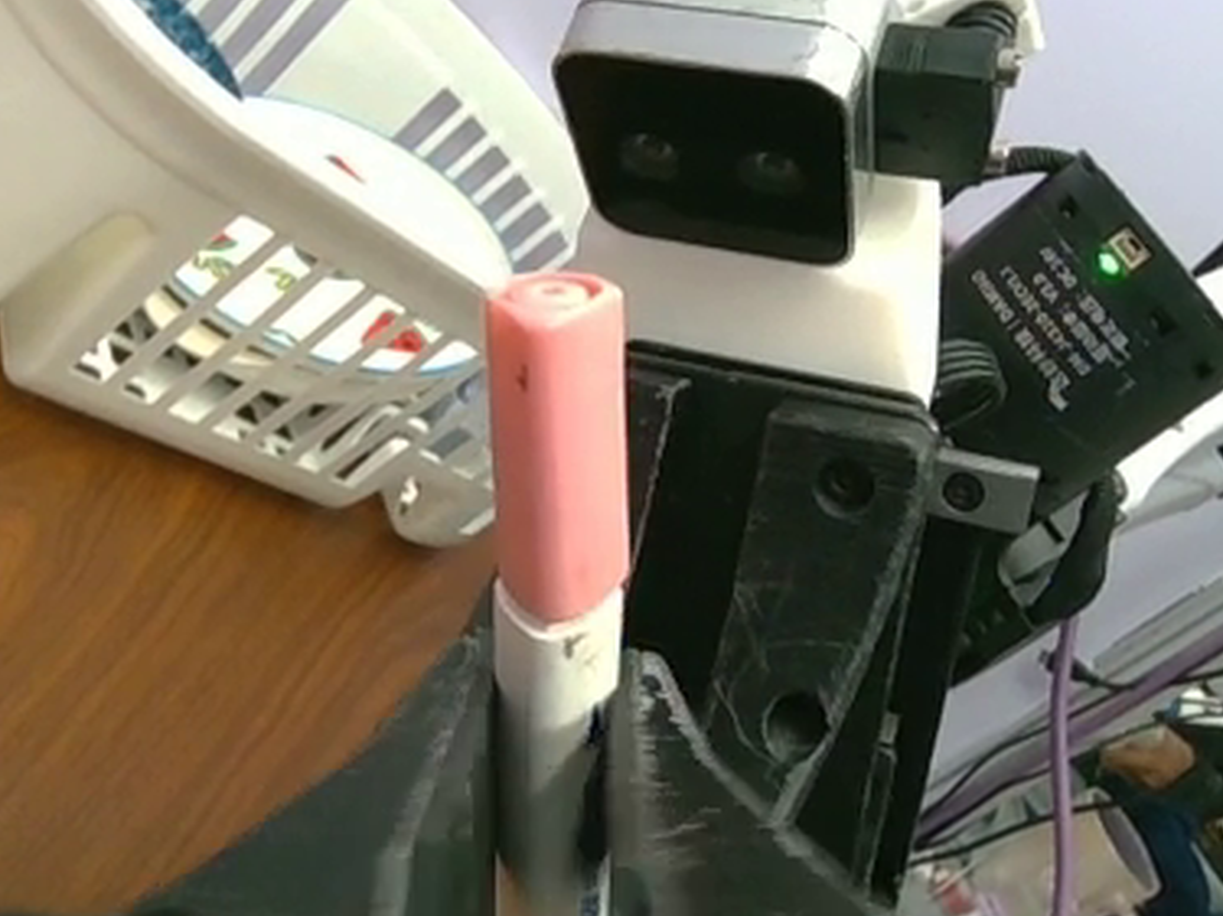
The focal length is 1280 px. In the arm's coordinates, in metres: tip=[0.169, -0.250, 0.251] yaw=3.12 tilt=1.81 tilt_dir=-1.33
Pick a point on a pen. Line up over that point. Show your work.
Pen: at (556, 324)
Spot straight below the gripper: below the picture
Offset right in the picture ≈ -0.037 m
Offset up in the picture ≈ -0.022 m, after correcting for the viewing angle (in raw pixels, the point is above the landing spot)
Picture right, in the arm's axes = (cos(yaw), sin(yaw)) = (cos(3.12), sin(3.12)) = (-1.000, 0.022)
Picture up, in the arm's axes = (-sin(yaw), cos(yaw)) = (-0.022, -1.000)
Move = offset right · picture right + offset up · picture up = -0.037 · (-1.000, 0.022) + (-0.022) · (-0.022, -1.000) = (0.037, 0.021) m
Target = tip + move = (0.169, -0.250) + (0.037, 0.021) = (0.206, -0.229) m
Length of the move = √(0.037² + 0.021²) = 0.043 m
Lined up before moving (within 0.02 m)? 0.043 ≥ 0.02, so no
